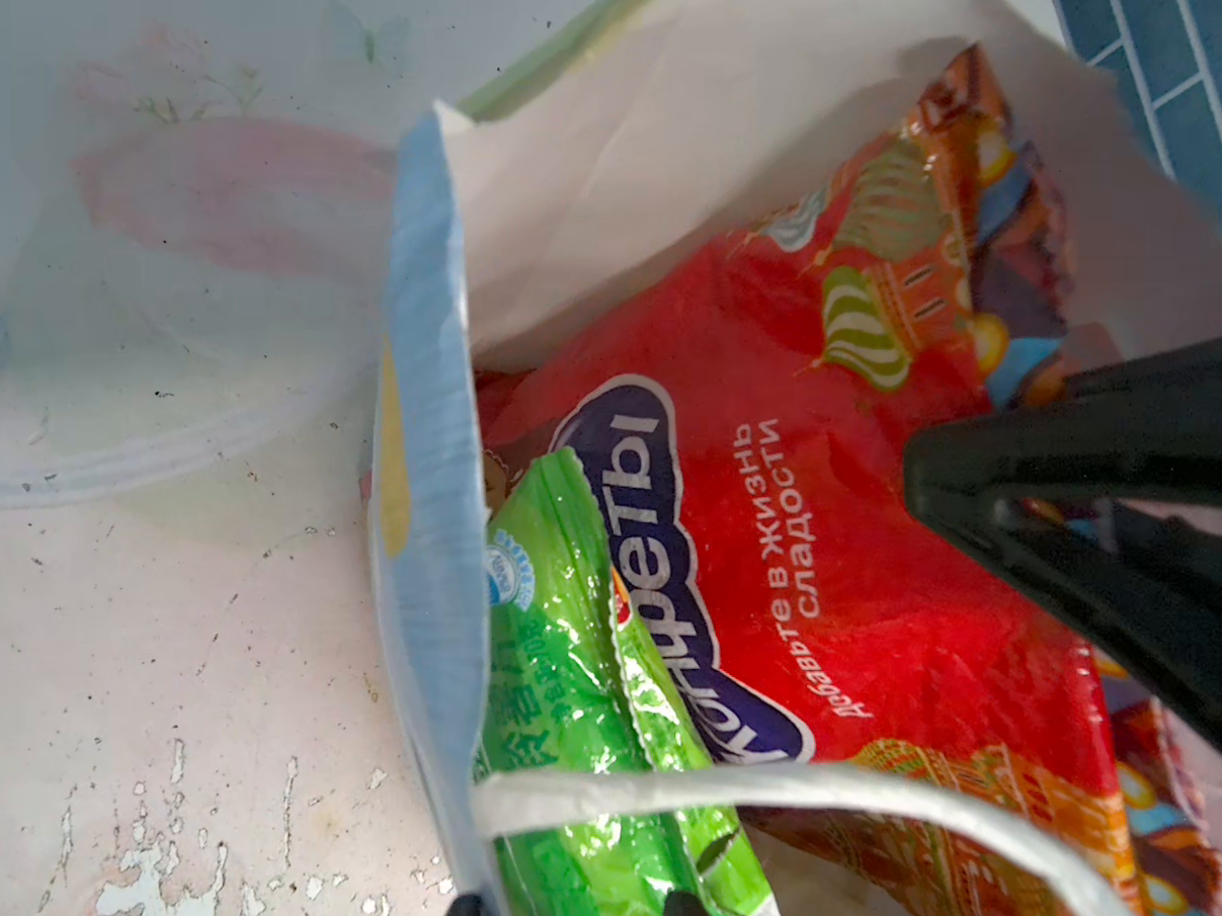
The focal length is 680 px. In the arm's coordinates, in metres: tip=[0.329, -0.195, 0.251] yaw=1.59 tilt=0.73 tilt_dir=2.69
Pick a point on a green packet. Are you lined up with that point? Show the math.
Green packet: at (584, 708)
Where the gripper would land if lowered vertically: (546, 879)
Offset right in the image ≈ 0.013 m
Offset up in the image ≈ 0.022 m
Image right, in the arm's axes = (cos(yaw), sin(yaw)) = (cos(1.59), sin(1.59)) = (-0.019, 1.000)
Image up, in the arm's axes = (-sin(yaw), cos(yaw)) = (-1.000, -0.019)
Move = offset right * image right + offset up * image up = 0.013 * (-0.019, 1.000) + 0.022 * (-1.000, -0.019) = (-0.022, 0.013) m
Goal = tip + move = (0.329, -0.195) + (-0.022, 0.013) = (0.307, -0.182) m
Length of the move = sqrt((-0.022)^2 + 0.013^2) = 0.026 m
Lined up (within 0.02 m)? 0.026 >= 0.02, so no
